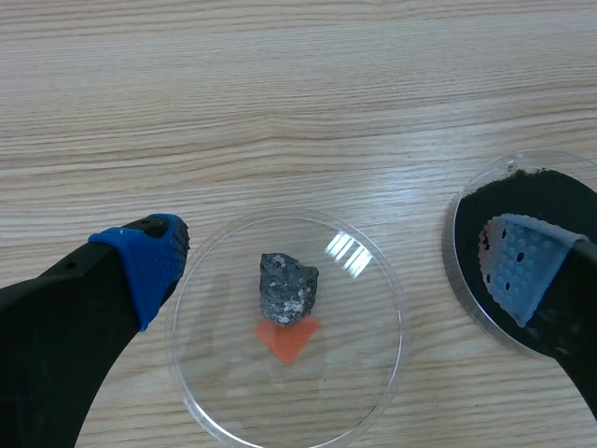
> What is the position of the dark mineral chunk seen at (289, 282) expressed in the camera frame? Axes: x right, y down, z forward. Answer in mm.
(-5, 20, 142)
